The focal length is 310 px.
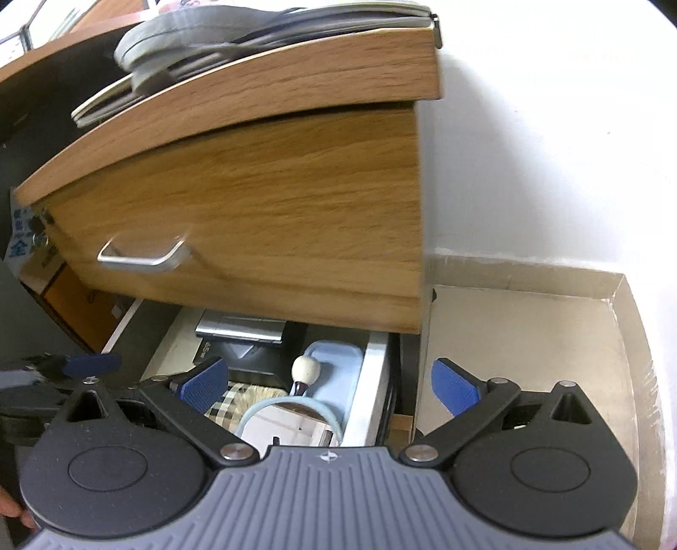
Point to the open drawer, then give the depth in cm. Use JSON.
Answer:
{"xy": [372, 381], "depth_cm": 23.4}

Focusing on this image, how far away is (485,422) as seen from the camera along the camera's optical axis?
0.208 feet

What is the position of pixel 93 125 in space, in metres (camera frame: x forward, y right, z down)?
(0.242, -0.260, -0.176)

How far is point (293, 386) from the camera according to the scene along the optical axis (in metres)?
0.27

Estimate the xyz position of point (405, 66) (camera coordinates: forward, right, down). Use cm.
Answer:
(7.9, 2.4, -6.8)

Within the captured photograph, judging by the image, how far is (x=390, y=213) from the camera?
13.3cm

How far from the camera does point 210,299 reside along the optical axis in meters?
0.23

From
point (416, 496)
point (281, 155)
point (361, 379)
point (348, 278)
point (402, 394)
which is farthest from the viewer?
point (402, 394)

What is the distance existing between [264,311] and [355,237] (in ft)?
0.32

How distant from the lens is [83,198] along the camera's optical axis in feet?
0.60

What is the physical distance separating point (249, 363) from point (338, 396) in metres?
0.09

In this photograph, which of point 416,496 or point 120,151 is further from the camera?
point 120,151

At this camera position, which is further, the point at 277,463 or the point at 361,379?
the point at 361,379

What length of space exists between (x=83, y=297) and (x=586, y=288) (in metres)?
1.33

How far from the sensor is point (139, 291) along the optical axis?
261mm

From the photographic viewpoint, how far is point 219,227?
169mm

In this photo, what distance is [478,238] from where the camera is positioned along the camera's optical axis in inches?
25.08

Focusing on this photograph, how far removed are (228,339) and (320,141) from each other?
0.25 m
